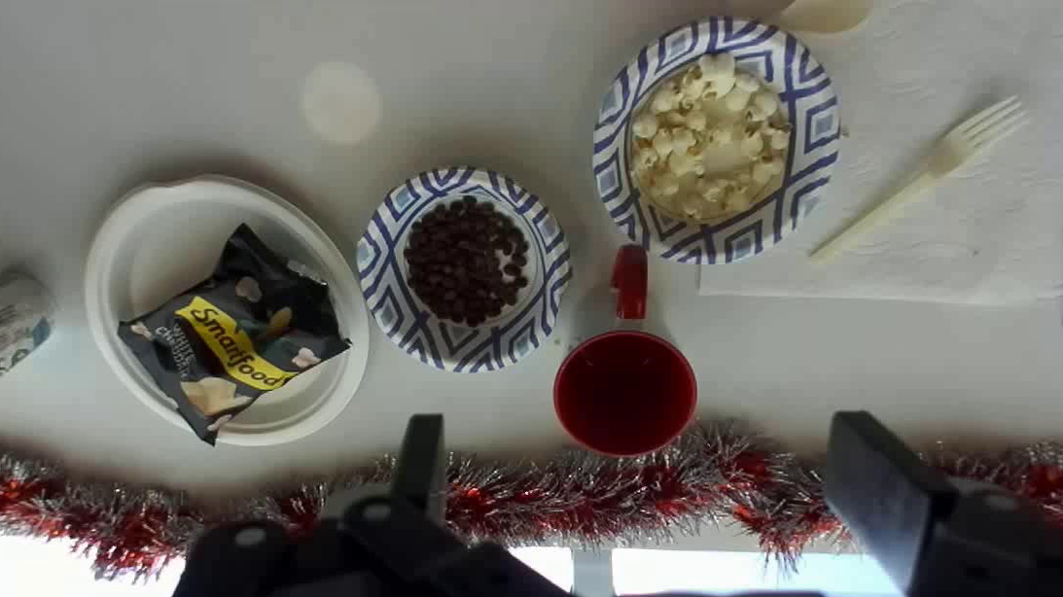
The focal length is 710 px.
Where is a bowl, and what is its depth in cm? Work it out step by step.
Location: (730, 239)
Edges: (593, 140), (838, 140)
Size in the image = 838 - 593 = 245 px
True size ~ 15.0 cm
Depth = focal length * true size / size in the image = 710 * 15.0 / 245 = 43.5 cm
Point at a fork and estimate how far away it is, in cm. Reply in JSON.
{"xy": [994, 122], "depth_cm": 45.1}
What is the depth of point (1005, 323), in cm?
50.4
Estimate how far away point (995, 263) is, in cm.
48.8
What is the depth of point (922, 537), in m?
0.126
